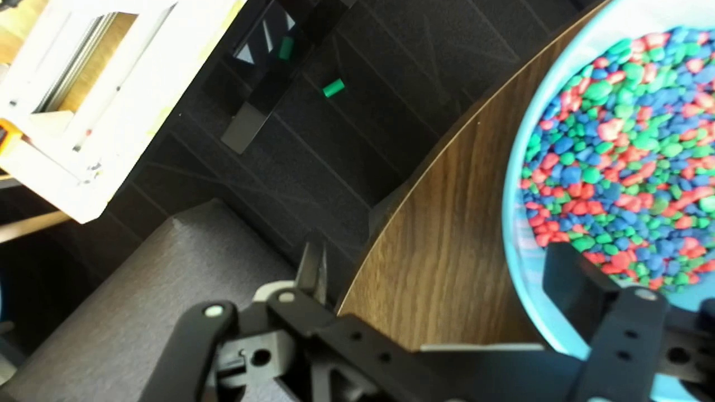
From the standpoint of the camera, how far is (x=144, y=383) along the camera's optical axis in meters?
0.983

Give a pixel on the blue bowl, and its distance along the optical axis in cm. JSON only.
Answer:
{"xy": [510, 223], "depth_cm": 19.7}

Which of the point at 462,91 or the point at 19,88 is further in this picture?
the point at 462,91

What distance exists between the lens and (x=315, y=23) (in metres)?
1.096

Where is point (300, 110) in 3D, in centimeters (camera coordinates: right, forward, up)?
(-18.2, 122.8, 27.9)

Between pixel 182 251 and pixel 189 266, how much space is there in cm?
3.7

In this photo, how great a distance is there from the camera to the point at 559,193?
204 millimetres

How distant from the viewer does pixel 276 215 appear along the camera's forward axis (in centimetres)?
130.7

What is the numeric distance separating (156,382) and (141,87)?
1.453 feet

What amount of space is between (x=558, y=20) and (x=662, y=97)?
115.3 cm

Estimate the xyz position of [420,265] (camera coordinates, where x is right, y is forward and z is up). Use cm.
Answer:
(3.3, 22.7, -3.4)

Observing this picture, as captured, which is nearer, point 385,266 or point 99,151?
point 385,266

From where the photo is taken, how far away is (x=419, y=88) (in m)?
1.206

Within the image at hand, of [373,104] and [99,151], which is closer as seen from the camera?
[99,151]

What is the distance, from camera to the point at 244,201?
1299 millimetres

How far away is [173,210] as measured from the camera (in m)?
1.308

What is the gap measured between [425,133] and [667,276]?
105.5 centimetres

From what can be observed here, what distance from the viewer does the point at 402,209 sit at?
0.218 meters
